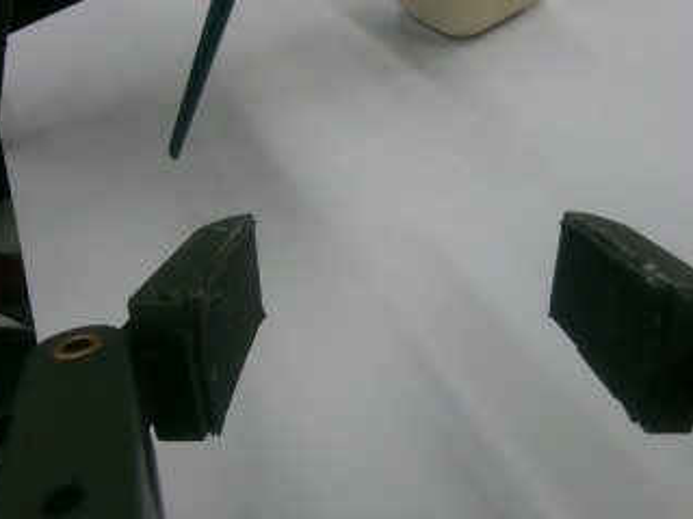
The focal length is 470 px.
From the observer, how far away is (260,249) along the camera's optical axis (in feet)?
0.769

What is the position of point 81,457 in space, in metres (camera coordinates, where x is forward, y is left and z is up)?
(0.054, 0.030, -0.022)

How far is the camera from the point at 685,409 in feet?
0.238

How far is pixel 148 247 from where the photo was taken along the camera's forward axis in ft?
0.833

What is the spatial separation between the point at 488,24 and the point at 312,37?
12.3 cm

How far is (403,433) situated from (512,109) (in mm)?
180

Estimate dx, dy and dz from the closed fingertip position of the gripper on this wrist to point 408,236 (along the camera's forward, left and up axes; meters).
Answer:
(0.106, -0.013, 0.017)

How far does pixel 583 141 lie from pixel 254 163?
176 mm

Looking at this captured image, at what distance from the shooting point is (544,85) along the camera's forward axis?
25.6cm

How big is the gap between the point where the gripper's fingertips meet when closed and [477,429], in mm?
80

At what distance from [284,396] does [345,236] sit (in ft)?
0.262

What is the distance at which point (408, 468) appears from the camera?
16.1 centimetres

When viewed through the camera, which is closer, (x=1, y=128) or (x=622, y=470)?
(x=622, y=470)

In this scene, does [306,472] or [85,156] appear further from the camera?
[85,156]

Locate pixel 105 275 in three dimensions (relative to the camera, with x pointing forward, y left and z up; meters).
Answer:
(0.249, 0.124, -0.008)

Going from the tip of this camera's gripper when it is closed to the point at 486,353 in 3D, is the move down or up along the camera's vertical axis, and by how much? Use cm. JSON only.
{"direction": "down", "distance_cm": 3.0}

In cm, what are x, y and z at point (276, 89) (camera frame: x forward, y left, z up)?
(30.9, 4.5, 11.1)

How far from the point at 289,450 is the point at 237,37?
0.308m

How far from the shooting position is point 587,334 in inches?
3.54

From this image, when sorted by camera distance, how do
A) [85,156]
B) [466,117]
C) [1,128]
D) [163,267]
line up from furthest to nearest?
[1,128]
[85,156]
[466,117]
[163,267]

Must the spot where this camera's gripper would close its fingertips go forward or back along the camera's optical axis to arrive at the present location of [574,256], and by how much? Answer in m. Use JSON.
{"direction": "back", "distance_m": 0.019}

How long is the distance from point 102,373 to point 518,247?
17.4cm

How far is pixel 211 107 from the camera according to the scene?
31.4 cm

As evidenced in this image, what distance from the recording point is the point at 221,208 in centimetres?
25.7

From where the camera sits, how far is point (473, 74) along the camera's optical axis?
274mm

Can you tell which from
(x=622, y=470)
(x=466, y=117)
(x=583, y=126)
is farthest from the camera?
(x=466, y=117)
